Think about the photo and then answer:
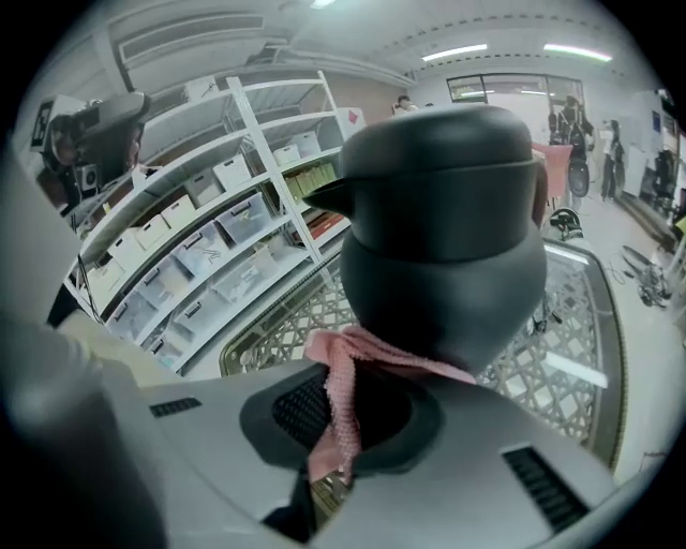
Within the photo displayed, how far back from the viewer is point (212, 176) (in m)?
0.90

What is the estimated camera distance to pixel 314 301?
0.34 meters

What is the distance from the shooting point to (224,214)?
102.3 centimetres

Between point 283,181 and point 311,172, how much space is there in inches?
21.17

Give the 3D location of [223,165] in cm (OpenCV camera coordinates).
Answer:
(-91.7, -81.2, 88.8)

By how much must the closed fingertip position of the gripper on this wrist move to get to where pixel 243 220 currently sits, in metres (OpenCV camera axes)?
(-0.832, -0.497, 1.042)

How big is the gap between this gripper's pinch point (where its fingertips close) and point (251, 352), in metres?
0.27

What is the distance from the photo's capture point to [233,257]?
1.17m

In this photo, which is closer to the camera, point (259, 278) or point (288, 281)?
point (259, 278)

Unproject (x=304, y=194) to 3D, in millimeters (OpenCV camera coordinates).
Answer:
(-485, -926, 1718)

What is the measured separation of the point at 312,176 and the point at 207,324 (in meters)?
1.88

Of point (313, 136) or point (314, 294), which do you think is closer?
point (314, 294)

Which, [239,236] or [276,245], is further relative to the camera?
[276,245]

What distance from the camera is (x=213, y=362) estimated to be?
106.0 cm

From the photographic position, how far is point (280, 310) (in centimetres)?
33.9

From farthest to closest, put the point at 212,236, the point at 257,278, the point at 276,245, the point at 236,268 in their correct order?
the point at 276,245
the point at 257,278
the point at 236,268
the point at 212,236

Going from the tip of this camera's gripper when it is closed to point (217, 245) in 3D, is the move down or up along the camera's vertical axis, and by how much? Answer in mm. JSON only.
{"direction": "up", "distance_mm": 295}

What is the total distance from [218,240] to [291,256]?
73.9 centimetres

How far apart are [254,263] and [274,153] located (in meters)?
0.98

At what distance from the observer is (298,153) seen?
128.0 cm

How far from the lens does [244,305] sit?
4.324ft

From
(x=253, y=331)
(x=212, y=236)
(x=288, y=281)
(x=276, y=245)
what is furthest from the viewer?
(x=276, y=245)

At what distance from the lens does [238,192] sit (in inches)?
41.54

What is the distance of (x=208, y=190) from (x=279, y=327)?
1.32 metres

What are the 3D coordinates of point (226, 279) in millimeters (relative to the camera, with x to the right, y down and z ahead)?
(-1005, 37, 1168)

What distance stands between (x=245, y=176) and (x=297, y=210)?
0.55m
